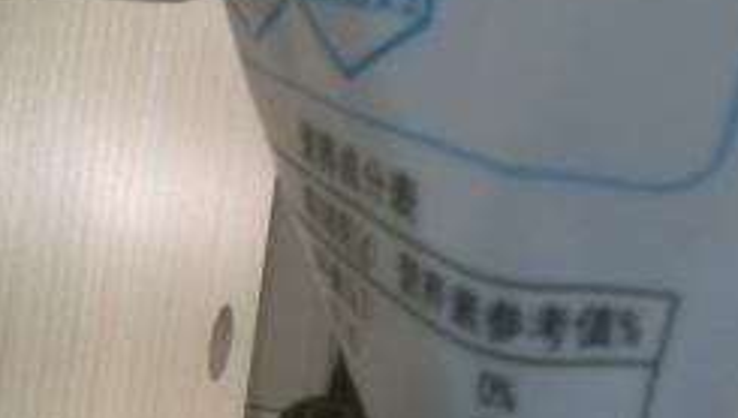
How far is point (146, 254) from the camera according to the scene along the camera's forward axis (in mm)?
276

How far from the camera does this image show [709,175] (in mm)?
44

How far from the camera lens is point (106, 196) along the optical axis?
0.24 metres

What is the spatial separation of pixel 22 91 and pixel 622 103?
0.18 metres

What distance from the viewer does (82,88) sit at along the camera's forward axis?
21.8cm

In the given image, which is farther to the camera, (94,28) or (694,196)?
(94,28)

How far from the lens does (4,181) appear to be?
0.19m

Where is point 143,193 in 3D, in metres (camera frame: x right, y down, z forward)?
(-0.088, -0.005, 0.267)

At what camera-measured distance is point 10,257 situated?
19.2 centimetres

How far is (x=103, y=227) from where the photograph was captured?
241 mm

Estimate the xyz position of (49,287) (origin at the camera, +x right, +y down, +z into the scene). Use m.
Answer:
(-0.099, 0.025, 0.212)

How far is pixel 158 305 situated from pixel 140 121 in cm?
8.3

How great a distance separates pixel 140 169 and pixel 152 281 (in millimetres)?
52

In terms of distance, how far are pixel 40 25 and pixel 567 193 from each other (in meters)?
0.19

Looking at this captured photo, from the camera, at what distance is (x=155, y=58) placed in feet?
0.87

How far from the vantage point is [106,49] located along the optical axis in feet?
0.76

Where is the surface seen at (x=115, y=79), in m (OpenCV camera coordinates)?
(-0.086, -0.044, 0.238)

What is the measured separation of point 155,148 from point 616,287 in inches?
9.83

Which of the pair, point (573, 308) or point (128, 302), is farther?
point (128, 302)
